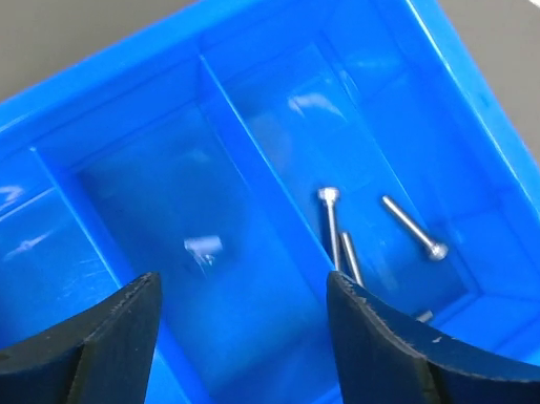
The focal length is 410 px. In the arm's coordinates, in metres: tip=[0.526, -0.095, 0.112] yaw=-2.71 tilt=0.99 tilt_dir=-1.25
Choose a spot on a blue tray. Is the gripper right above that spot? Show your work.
Blue tray: at (174, 155)
Spot straight below the gripper: (220, 279)
Gap right in the picture ~ -0.026 m
Gap up in the picture ~ 0.069 m
Picture right, in the arm's axes = (cos(yaw), sin(yaw)) = (cos(-2.71), sin(-2.71)) = (-0.908, -0.418)
Picture up, in the arm's axes = (-sin(yaw), cos(yaw)) = (0.418, -0.908)
Move = gap right * picture right + gap up * picture up = -0.026 * (-0.908, -0.418) + 0.069 * (0.418, -0.908) = (0.052, -0.052) m
Goal = tip + move = (0.526, -0.095) + (0.052, -0.052) = (0.578, -0.147) m
Distance to move = sqrt(0.052**2 + (-0.052)**2) = 0.074 m
Lined up (within 0.02 m)? 0.074 >= 0.02, so no
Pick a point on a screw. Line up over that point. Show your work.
Screw: at (438, 250)
Spot straight below the gripper: (220, 279)
Gap right in the picture ~ 0.124 m
Gap up in the picture ~ 0.016 m
Picture right, in the arm's axes = (cos(yaw), sin(yaw)) = (cos(-2.71), sin(-2.71)) = (-0.908, -0.418)
Picture up, in the arm's axes = (-sin(yaw), cos(yaw)) = (0.418, -0.908)
Move = gap right * picture right + gap up * picture up = 0.124 * (-0.908, -0.418) + 0.016 * (0.418, -0.908) = (-0.106, -0.066) m
Goal = tip + move = (0.526, -0.095) + (-0.106, -0.066) = (0.420, -0.161) m
Distance to move = sqrt((-0.106)**2 + (-0.066)**2) = 0.125 m
Lined up before moving (within 0.02 m)? 0.125 >= 0.02, so no
